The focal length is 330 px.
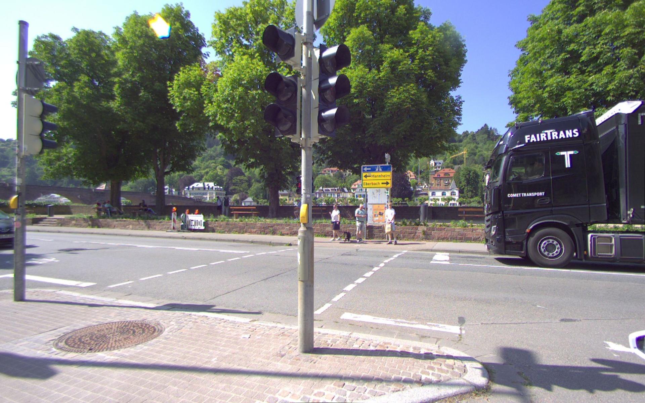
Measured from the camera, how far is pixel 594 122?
9.52 meters

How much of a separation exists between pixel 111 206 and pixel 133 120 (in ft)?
23.7

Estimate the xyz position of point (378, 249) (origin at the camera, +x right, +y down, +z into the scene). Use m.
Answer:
(1.95, 1.61, 12.13)

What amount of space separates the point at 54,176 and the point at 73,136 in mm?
5381

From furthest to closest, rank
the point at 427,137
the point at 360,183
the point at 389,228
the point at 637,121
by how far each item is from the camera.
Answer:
the point at 427,137 > the point at 360,183 > the point at 389,228 > the point at 637,121

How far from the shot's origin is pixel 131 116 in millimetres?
24208

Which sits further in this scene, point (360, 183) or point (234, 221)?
point (234, 221)

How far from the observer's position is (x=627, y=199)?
26.8 ft

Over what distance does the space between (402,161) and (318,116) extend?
74.3ft

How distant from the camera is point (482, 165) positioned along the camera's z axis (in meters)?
11.3

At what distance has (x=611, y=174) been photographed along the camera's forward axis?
8.52 meters

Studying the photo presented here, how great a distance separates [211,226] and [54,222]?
14908 mm

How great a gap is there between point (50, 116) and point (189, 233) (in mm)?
15951

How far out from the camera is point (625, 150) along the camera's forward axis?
27.2 ft

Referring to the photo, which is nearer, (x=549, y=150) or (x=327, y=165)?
(x=549, y=150)

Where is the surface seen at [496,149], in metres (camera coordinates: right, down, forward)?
(4.91, -1.51, 9.49)

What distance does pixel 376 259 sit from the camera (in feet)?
30.6

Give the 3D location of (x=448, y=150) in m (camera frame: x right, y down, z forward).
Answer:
(7.14, -2.94, 19.09)

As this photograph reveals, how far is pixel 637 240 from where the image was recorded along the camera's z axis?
8116mm

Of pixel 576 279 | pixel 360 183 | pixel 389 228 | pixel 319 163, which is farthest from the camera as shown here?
pixel 319 163

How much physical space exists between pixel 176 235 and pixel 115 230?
460 centimetres

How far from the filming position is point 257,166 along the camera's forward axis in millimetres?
22738

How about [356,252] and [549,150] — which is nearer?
[549,150]
